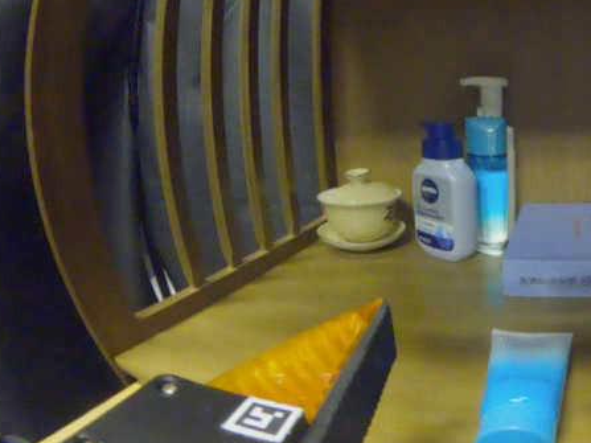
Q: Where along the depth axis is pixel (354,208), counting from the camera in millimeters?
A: About 389 millimetres.
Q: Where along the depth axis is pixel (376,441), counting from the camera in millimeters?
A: About 181 millimetres.
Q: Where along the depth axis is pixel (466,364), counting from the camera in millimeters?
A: About 221 millimetres.
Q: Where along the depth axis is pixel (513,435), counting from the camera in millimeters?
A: About 130 millimetres.
